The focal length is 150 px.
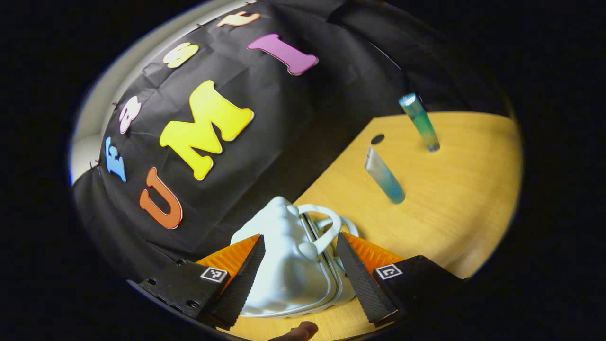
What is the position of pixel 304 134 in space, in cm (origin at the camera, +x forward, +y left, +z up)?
(50.1, -0.6, 14.7)

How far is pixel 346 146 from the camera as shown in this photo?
540 mm

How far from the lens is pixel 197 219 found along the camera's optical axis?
19.90 inches

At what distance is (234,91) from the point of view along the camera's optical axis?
430 millimetres

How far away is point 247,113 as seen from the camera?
456 mm

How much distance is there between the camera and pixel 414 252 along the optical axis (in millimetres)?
159

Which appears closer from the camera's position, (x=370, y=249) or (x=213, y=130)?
(x=370, y=249)

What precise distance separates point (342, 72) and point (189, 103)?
2.071 ft

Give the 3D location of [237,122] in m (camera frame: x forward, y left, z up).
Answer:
(0.457, 0.224, 0.194)

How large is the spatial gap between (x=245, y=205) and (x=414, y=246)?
0.54 metres

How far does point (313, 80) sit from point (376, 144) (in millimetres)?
346

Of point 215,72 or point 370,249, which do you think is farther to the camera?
point 215,72

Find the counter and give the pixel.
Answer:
(454, 199)

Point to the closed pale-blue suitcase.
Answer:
(289, 255)

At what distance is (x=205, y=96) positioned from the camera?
41.4 centimetres

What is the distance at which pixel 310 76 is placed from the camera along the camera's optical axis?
45.4cm

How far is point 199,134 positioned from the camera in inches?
17.44

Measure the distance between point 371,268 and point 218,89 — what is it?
2.146 feet

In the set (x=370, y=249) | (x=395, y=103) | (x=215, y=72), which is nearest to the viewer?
(x=370, y=249)
